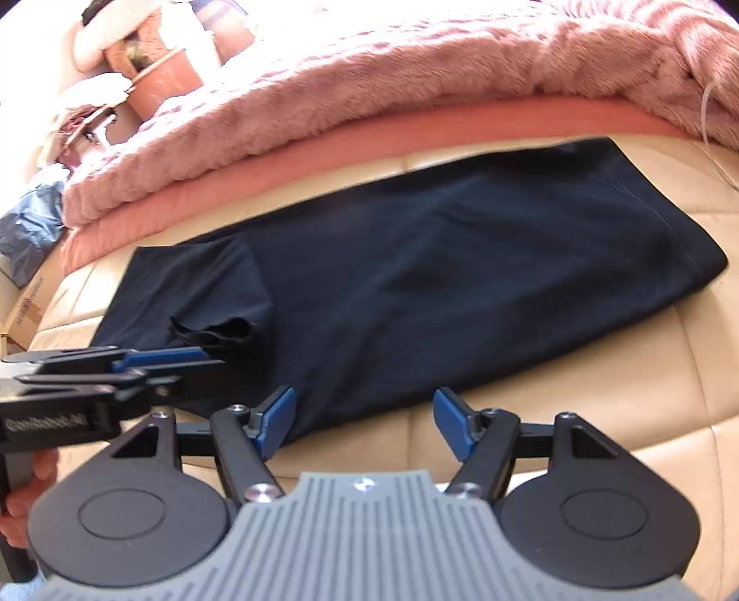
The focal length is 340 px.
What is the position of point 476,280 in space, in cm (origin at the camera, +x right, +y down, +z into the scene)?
(7.0, -1.9, 21.6)

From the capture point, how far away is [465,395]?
0.184 meters

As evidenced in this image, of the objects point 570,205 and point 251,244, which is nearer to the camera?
point 570,205

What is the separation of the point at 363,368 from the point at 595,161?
273mm

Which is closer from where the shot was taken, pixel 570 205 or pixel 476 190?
pixel 570 205

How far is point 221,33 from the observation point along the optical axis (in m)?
1.432

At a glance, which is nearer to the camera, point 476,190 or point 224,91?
point 476,190

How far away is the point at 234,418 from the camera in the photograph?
86 mm

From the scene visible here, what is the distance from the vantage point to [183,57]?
1236mm

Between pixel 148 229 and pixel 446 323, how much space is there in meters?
0.520

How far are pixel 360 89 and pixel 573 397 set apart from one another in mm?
404

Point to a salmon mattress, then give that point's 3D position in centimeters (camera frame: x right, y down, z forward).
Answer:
[415, 134], at (5.6, -20.5, 36.5)

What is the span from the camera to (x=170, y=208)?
1.544ft

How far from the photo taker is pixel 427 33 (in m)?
0.371

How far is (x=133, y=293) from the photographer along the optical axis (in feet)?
1.093

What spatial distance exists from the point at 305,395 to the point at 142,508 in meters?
0.163

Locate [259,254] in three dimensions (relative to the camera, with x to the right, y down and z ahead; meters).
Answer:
(-0.100, -0.050, 0.303)

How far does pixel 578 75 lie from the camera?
12.12 inches

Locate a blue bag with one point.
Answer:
(32, 230)
